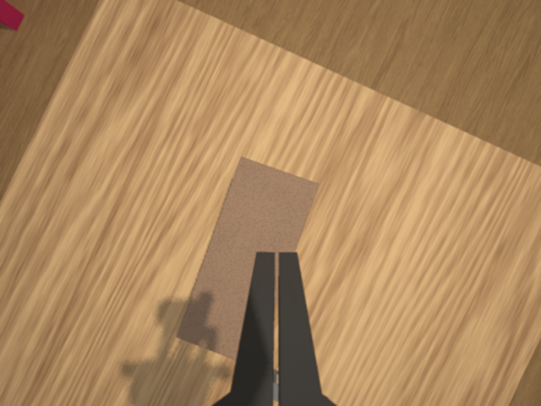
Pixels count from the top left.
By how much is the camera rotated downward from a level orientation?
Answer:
Approximately 87 deg
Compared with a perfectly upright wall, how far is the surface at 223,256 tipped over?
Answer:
Approximately 90 deg
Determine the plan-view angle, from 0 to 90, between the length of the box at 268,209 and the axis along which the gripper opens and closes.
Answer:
Approximately 71 deg
